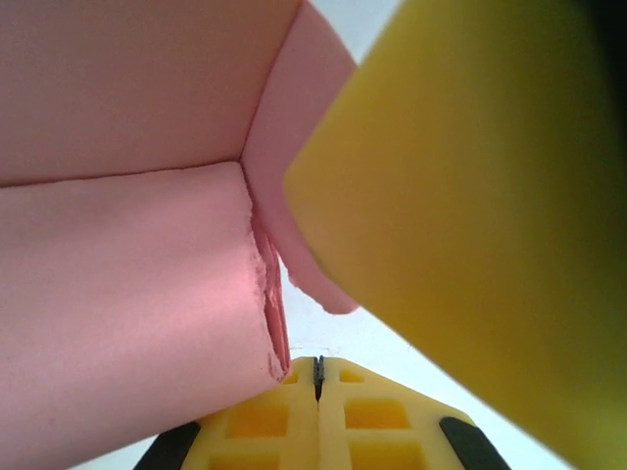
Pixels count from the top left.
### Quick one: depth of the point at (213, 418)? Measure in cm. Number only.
6.4

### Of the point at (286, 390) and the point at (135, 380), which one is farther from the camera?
point at (286, 390)

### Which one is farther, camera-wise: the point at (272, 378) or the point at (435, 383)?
point at (435, 383)

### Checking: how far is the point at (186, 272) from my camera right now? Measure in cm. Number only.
5.7

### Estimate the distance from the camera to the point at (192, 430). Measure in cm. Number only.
6.0

